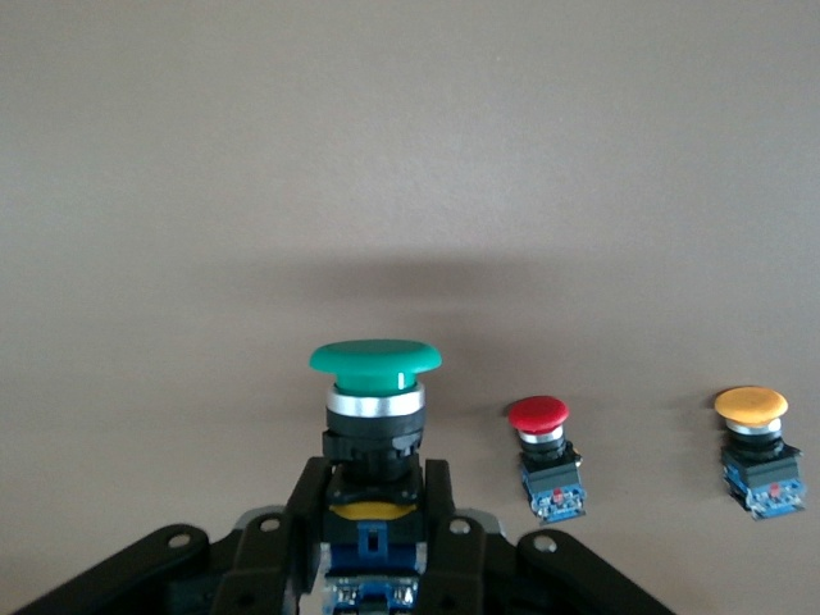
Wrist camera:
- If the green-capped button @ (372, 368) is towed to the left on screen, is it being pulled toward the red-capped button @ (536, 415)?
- No.
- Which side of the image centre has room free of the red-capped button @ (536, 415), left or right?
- Left.
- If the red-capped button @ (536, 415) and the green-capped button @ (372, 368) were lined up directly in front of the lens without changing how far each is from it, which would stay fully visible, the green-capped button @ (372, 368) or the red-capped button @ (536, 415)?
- The green-capped button.
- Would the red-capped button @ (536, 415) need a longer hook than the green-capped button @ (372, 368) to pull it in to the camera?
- Yes.
